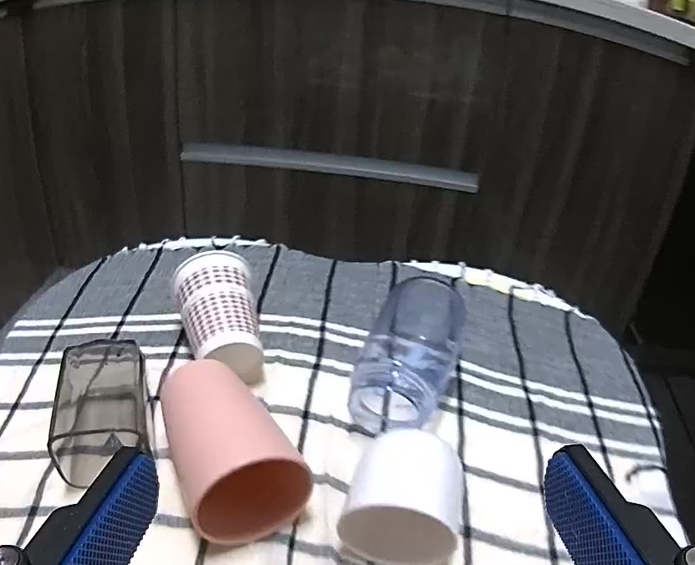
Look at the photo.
How much distance lies between pixel column 519, row 432 and pixel column 22, row 135, point to point (m)?
Answer: approx. 1.129 meters
Which one is more in the foreground, pixel column 22, row 135 or pixel column 429, row 449?
Answer: pixel column 429, row 449
Who's farther from the camera here, pixel column 519, row 432 or pixel column 627, row 137?
Answer: pixel column 627, row 137
Depth reading at pixel column 19, row 182 (m)?
Answer: approx. 0.980 meters
From the camera's point of view, is pixel column 549, row 273 more than 1.7 meters away? Answer yes or no.
Answer: no
how far away is pixel column 506, row 251 from the camera in this shot
(in m)
Answer: approx. 1.014 meters
